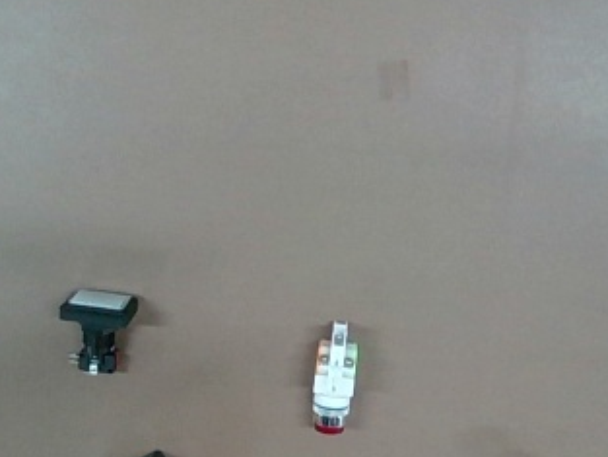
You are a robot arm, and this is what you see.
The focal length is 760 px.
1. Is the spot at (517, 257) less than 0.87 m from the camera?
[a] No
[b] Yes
[b]
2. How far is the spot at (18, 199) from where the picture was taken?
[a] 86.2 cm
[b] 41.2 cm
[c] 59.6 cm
[c]
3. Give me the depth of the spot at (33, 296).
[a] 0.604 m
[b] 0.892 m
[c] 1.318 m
[a]
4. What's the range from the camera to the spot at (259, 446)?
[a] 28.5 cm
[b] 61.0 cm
[b]
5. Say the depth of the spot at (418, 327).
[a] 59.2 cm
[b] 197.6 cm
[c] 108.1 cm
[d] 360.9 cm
[a]
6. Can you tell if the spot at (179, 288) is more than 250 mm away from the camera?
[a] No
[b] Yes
[b]
